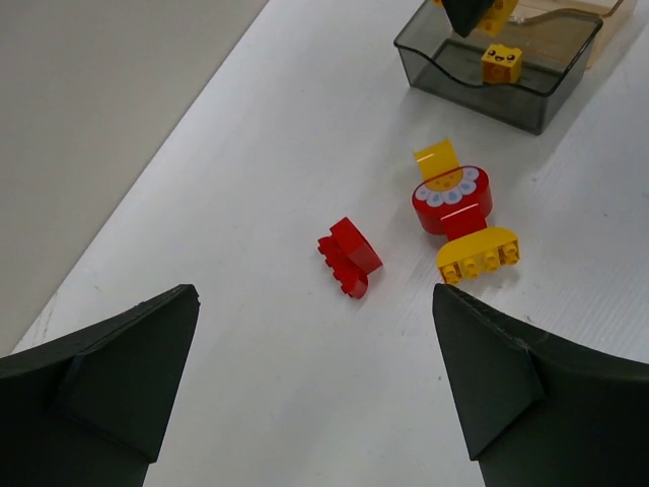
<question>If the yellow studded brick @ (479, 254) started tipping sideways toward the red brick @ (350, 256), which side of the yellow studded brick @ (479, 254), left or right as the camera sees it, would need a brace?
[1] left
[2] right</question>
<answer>1</answer>
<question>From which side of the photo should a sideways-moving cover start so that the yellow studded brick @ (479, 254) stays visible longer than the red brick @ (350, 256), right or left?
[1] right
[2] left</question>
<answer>2</answer>
